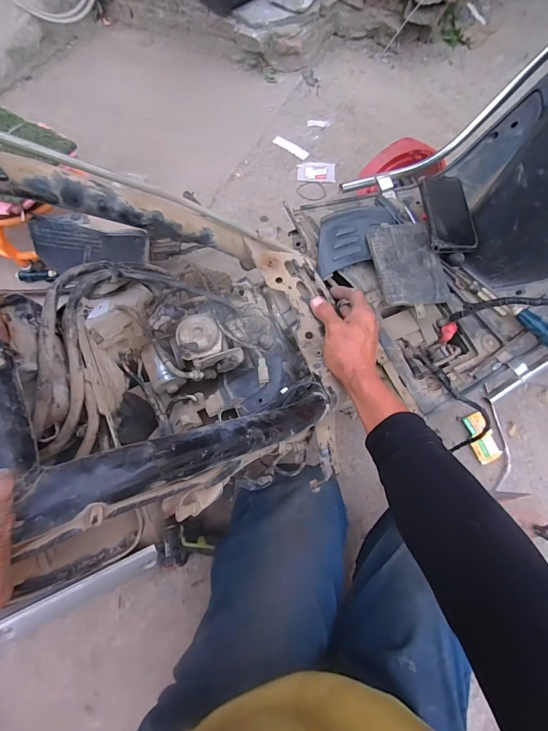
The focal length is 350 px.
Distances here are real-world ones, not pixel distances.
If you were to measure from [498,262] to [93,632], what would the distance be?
105.3 centimetres

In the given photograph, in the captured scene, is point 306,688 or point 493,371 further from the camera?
point 493,371

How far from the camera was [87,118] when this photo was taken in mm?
1299

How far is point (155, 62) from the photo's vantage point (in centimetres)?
127.8

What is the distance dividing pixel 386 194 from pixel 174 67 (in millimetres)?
1095

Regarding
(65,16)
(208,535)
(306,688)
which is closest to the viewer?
(306,688)

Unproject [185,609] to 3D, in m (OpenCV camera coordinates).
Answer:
(-0.187, 0.518, 0.744)

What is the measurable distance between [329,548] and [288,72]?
142.3 centimetres

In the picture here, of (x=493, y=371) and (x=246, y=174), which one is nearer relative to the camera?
(x=493, y=371)

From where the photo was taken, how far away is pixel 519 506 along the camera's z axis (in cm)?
65.0

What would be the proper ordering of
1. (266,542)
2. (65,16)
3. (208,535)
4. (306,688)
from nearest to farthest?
(306,688) < (266,542) < (208,535) < (65,16)

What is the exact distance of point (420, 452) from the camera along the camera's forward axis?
35.6 centimetres

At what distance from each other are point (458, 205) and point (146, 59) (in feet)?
4.297

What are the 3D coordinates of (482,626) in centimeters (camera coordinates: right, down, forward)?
(15.9, 19.9, 26.7)

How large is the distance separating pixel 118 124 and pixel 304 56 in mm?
708

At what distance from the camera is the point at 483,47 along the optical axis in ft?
3.806

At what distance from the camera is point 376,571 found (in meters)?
0.546

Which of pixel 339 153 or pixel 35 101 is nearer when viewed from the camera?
pixel 339 153

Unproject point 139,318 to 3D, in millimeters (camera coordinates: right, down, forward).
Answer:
(-204, -72, 530)

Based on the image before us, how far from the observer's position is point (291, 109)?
3.719ft

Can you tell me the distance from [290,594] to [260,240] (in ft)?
1.726

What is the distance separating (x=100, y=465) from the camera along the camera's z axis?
0.793ft

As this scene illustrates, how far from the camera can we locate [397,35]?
1.126 metres
